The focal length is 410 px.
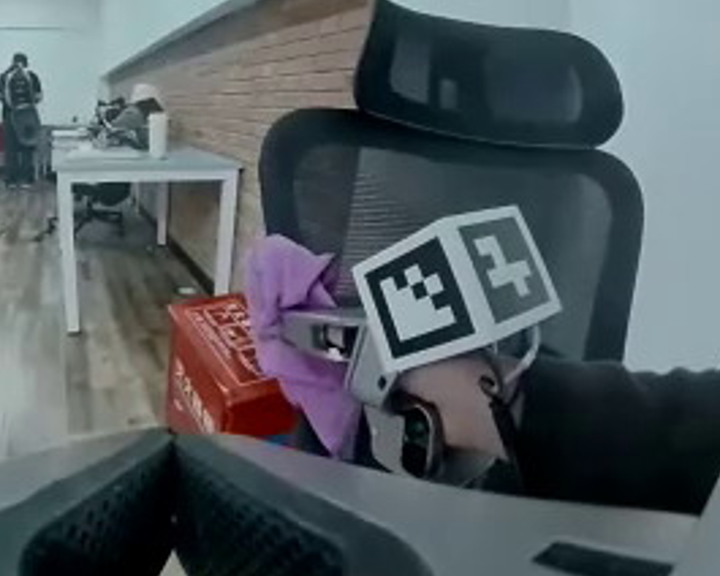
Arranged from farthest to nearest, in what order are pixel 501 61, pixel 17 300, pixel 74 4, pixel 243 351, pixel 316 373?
1. pixel 74 4
2. pixel 17 300
3. pixel 243 351
4. pixel 501 61
5. pixel 316 373

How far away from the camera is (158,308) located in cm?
189.6

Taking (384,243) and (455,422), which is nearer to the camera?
(455,422)

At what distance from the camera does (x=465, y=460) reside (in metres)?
0.281

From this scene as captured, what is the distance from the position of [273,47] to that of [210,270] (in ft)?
3.983

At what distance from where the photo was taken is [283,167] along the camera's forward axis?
0.398 metres

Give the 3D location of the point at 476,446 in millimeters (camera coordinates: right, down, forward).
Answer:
(74, 95, 265)

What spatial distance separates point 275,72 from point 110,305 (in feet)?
4.512

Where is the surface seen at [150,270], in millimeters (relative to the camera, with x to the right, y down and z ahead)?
(-1238, -89, 2275)

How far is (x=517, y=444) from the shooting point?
239mm

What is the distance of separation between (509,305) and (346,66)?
45.31 inches

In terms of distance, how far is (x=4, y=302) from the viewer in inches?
58.77

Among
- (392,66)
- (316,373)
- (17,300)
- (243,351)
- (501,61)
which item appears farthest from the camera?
(17,300)

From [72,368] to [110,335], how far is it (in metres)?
0.292

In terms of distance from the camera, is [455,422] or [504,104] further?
[504,104]

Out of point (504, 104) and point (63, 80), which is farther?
point (63, 80)

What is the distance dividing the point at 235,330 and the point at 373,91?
598 mm

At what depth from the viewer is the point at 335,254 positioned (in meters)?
0.434

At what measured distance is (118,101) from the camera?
170.8cm

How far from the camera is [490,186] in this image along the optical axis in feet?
1.693

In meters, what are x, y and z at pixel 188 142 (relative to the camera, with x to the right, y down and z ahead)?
(-0.977, -0.884, 2.232)

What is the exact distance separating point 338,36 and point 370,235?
99.4 cm

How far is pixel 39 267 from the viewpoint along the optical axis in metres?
1.902
